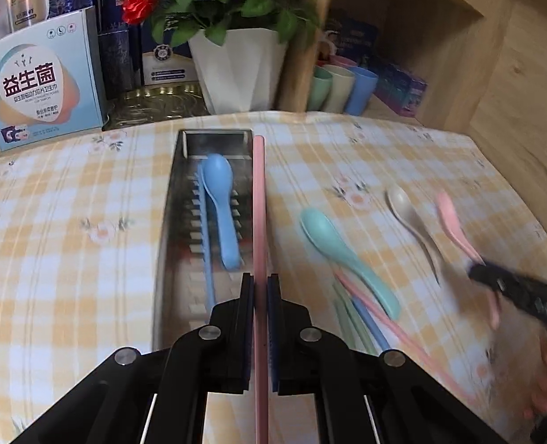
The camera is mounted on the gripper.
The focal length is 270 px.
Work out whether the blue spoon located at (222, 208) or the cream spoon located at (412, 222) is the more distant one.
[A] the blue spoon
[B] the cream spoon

[B] the cream spoon

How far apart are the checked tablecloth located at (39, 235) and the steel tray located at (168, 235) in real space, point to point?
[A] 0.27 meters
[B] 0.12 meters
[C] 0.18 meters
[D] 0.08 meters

[C] 0.18 meters

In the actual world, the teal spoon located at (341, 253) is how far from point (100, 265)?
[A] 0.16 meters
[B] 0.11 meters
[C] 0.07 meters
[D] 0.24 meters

[D] 0.24 meters

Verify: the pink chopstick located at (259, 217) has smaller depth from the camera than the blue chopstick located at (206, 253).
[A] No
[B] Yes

[B] Yes

